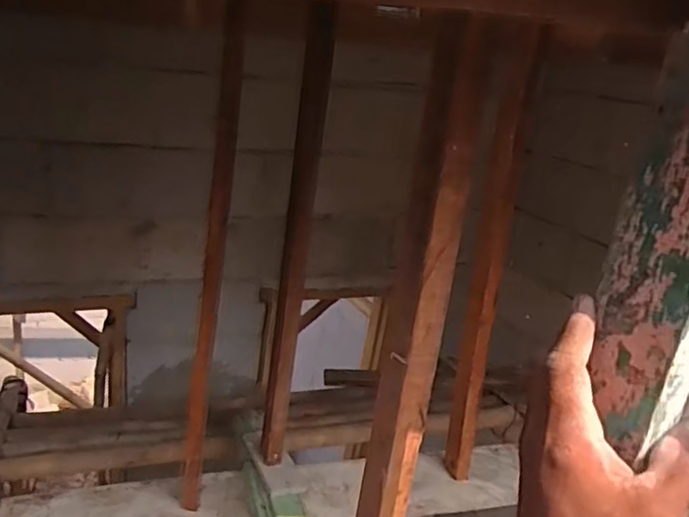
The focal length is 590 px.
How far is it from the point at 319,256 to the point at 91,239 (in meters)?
0.765

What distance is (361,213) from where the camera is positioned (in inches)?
80.77

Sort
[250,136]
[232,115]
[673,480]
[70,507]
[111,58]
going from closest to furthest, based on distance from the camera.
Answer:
[673,480] → [232,115] → [70,507] → [111,58] → [250,136]

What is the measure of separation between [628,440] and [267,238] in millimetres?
1784

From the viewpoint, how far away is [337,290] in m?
2.133

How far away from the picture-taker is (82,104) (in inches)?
59.94

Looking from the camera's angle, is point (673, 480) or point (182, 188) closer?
point (673, 480)

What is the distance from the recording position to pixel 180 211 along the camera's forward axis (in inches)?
73.37

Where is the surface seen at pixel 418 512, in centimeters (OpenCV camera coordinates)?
(16.7, 60.2, 142.0)

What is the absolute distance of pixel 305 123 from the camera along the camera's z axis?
112.4cm

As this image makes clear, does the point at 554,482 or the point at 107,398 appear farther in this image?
the point at 107,398

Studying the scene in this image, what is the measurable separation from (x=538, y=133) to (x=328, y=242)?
0.892 m

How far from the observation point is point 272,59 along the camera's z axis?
5.548ft

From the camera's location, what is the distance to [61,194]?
4.968 ft

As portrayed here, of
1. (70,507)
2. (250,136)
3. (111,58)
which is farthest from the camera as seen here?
(250,136)

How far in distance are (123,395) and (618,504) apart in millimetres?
1897

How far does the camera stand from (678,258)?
1.000 feet

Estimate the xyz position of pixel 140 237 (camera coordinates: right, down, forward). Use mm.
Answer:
(-648, -65, 1786)

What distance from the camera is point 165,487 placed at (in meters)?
1.412

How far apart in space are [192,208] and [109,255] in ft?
1.044

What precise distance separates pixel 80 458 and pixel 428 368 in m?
1.164

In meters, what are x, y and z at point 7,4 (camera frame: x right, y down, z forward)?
(-0.752, -0.568, 1.235)

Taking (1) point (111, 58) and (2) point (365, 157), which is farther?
(2) point (365, 157)
